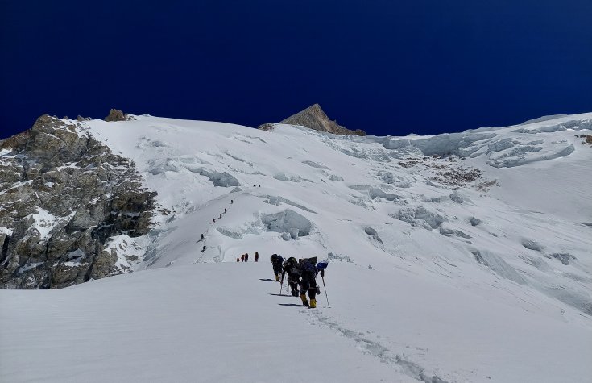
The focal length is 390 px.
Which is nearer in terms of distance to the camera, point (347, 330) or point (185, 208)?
point (347, 330)

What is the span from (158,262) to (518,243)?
145 feet

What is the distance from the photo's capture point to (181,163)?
186 feet

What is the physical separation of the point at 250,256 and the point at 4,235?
1283 inches

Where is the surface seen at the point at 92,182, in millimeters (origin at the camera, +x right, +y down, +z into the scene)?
(-27156, -1181, 52031)

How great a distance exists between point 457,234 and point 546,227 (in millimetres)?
20347

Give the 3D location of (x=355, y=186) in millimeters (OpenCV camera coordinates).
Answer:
(10037, -814, 65750)

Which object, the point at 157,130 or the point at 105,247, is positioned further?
the point at 157,130

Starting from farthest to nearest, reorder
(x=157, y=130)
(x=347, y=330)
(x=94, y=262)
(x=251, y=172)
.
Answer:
1. (x=157, y=130)
2. (x=251, y=172)
3. (x=94, y=262)
4. (x=347, y=330)

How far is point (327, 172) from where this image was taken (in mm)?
70938

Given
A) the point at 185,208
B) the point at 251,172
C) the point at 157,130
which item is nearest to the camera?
the point at 185,208

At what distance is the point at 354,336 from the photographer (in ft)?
25.7

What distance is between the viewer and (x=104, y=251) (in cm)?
3853

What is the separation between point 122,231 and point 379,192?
39032mm

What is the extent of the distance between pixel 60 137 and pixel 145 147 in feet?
38.1

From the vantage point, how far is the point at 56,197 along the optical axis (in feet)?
162

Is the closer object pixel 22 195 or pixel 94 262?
pixel 94 262

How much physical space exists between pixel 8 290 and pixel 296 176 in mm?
49690

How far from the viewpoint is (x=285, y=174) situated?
62.5 meters

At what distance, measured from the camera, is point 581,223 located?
62.2 m

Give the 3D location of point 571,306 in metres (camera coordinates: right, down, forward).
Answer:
(24.72, 10.33, 35.03)

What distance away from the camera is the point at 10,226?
151 ft

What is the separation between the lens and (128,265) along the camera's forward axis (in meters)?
38.4
